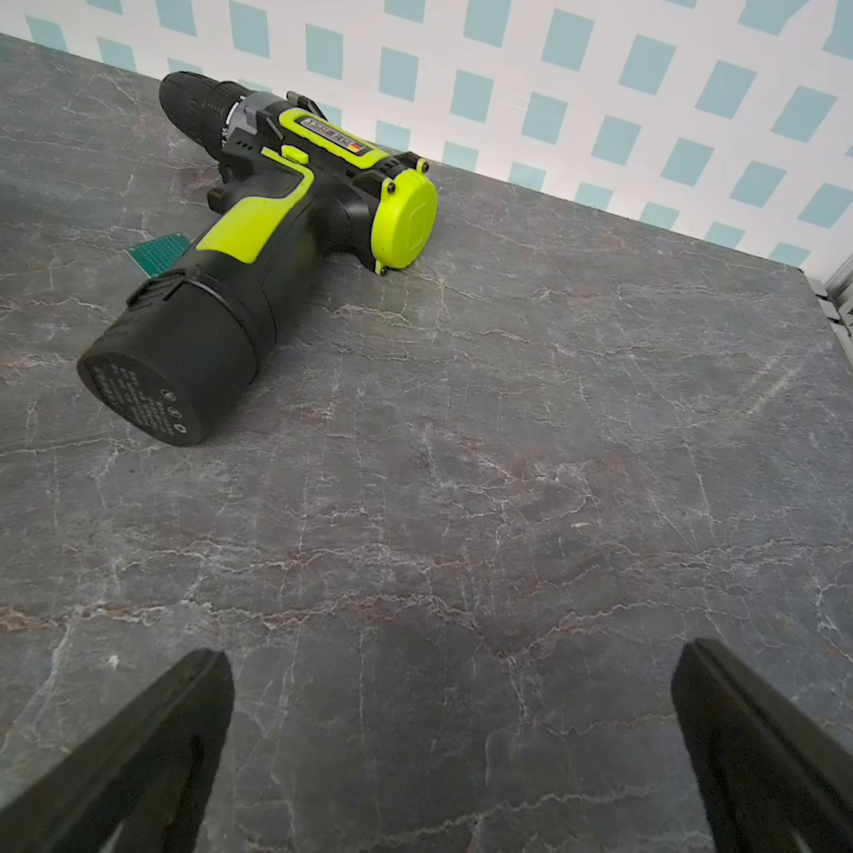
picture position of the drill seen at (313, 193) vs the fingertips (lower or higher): higher
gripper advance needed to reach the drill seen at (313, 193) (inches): 8.0
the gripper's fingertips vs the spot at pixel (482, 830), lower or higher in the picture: higher
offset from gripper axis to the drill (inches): left by 2.9, then up by 2.8
